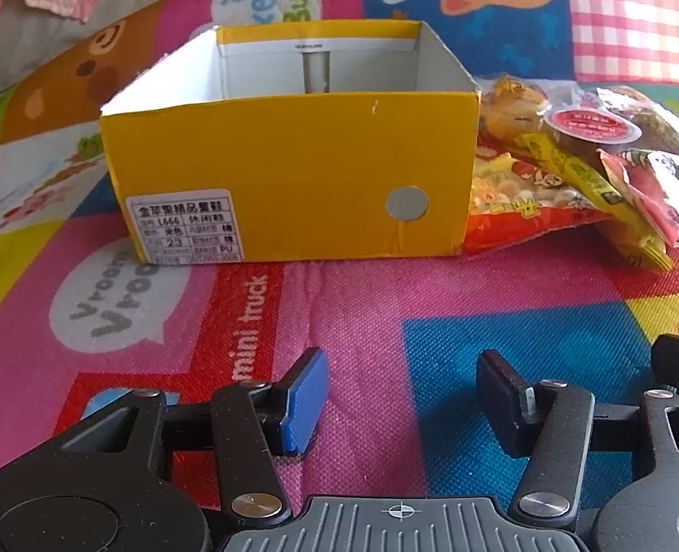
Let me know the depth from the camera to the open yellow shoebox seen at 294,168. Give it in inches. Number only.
7.5
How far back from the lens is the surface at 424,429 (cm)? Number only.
15.0
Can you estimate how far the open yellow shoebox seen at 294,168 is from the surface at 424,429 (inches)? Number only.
4.3
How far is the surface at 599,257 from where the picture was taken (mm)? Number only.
211
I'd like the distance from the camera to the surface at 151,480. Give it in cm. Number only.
6.6
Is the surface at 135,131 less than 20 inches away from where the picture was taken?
Yes.
